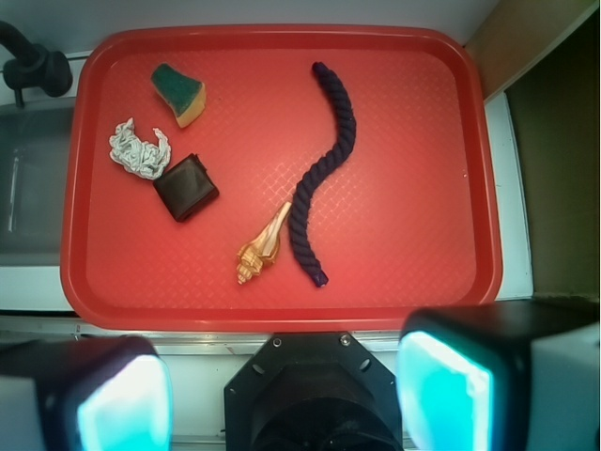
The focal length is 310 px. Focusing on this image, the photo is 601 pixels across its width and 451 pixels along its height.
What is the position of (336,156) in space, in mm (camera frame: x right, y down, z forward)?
(48, -69, 291)

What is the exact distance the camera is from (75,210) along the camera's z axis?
28.4 cm

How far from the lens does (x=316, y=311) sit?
283mm

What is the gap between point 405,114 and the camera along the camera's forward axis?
308 millimetres

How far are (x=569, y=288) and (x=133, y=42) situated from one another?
490mm

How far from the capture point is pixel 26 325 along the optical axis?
28.7cm

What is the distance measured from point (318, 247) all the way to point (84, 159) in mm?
244

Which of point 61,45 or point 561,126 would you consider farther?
point 61,45

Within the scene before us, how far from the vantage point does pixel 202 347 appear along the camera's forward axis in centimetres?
28.5

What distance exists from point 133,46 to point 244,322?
0.991 ft

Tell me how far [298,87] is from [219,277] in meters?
0.203

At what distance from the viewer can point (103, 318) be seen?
0.896 ft

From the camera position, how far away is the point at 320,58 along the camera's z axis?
0.313 m

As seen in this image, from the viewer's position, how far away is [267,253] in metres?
0.275

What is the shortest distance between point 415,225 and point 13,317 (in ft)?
1.350

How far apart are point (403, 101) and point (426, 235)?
13.7cm

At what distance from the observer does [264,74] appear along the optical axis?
1.017ft

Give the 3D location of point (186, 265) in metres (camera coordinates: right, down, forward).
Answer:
(-0.093, 0.033, 0.289)

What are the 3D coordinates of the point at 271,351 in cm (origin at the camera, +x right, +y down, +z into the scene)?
(-1.2, 10.4, 26.4)
